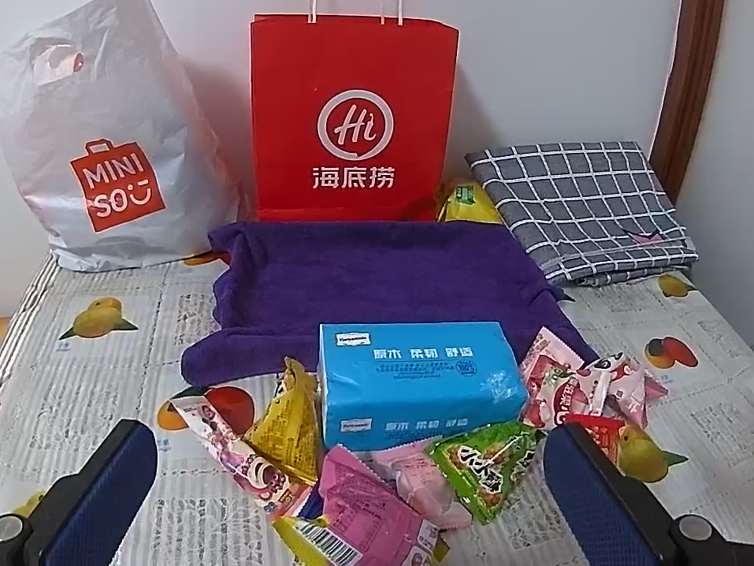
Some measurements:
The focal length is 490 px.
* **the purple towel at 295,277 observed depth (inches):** 21.1
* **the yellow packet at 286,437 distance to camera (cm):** 33.3
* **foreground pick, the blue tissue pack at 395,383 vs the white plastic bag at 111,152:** blue tissue pack
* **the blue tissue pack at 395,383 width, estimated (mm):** 93
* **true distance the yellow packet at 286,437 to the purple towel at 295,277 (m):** 0.235
